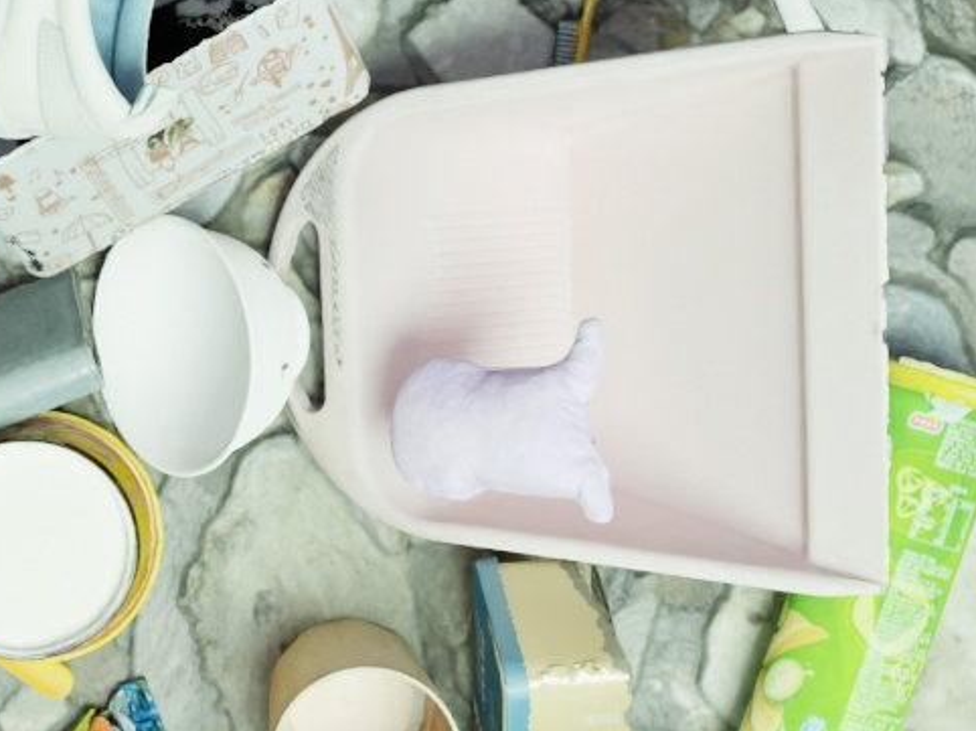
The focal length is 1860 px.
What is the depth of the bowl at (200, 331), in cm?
84.9
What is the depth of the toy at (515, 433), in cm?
78.4
